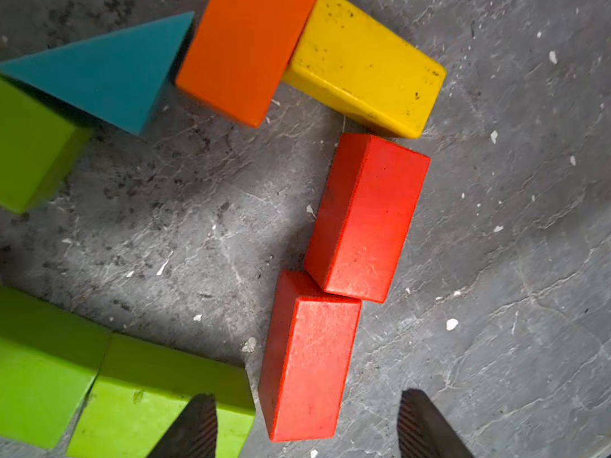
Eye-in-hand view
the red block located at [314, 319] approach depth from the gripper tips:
5.1 cm
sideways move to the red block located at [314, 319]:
right: 0.3 cm
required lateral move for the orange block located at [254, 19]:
left
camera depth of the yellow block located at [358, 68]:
13.4 cm
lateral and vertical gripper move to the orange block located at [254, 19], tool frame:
left: 1.7 cm, up: 8.4 cm
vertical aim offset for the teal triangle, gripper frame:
up: 7.2 cm
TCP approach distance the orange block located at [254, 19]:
6.9 cm
